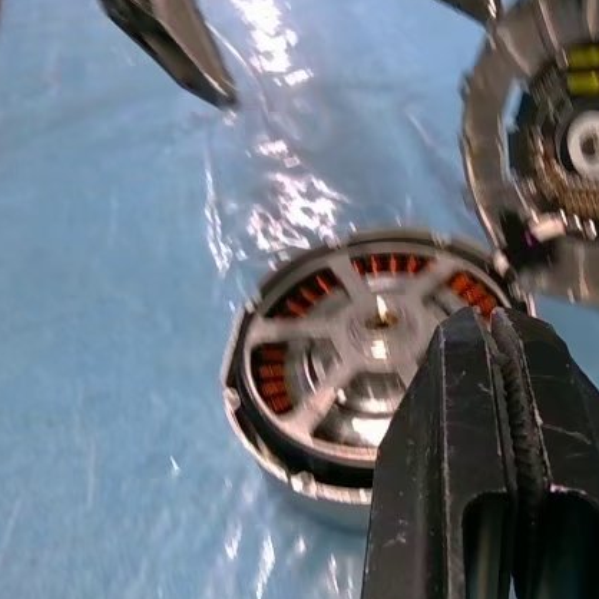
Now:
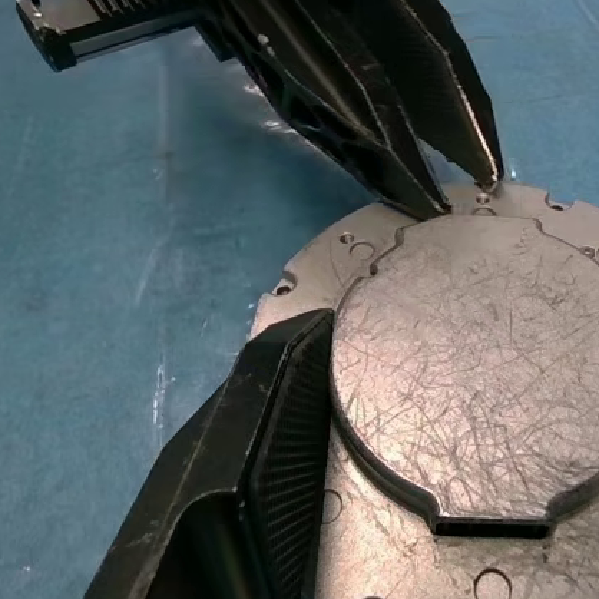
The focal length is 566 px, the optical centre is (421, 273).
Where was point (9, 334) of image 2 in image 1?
[130, 338]
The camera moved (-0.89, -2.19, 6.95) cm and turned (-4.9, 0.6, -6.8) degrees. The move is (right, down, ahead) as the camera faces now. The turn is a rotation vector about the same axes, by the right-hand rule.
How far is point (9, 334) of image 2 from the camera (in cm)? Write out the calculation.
In image 1: (130, 338)
Lens distortion: too large to triangulate
Depth ≈ 13.9 cm
